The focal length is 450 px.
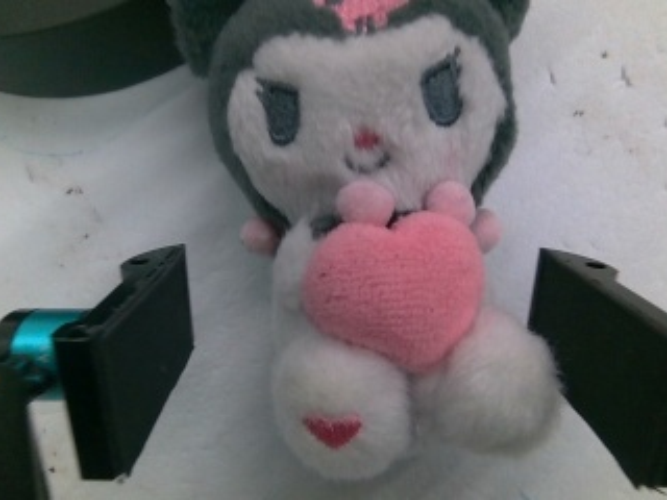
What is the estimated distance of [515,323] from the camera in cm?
7.3

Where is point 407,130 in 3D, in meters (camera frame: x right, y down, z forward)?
(0.013, -0.021, 0.079)

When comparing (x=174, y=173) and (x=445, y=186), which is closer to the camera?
(x=445, y=186)

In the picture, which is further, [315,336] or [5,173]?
[5,173]

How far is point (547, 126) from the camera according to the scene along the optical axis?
131 mm

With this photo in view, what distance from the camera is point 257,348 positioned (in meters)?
0.121

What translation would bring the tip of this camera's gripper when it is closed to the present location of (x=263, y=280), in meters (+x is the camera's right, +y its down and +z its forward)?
(-0.024, 0.001, 0.011)

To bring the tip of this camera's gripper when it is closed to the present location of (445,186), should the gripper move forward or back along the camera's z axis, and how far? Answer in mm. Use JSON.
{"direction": "back", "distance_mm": 32}

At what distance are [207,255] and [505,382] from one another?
3.39 inches

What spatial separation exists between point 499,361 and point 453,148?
38mm

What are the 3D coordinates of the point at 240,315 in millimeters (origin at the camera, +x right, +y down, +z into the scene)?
(-25, 18, 123)

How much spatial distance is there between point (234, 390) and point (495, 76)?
0.096 metres

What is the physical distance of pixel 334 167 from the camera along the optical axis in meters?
0.080

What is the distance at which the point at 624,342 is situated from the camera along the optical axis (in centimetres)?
7.0

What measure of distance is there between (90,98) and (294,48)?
0.087 meters

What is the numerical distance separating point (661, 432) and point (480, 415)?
0.023 meters

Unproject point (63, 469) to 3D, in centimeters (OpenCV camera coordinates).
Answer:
(-6.5, 5.3, 10.5)

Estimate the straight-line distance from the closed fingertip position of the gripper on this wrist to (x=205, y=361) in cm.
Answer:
4.6

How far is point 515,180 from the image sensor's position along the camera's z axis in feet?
0.422

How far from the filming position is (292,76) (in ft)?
0.261

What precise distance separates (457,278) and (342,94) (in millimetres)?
36

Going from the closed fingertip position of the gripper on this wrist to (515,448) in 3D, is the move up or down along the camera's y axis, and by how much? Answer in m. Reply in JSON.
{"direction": "down", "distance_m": 0.023}

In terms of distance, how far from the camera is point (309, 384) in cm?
6.9

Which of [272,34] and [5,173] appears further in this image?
[5,173]

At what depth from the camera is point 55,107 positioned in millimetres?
134
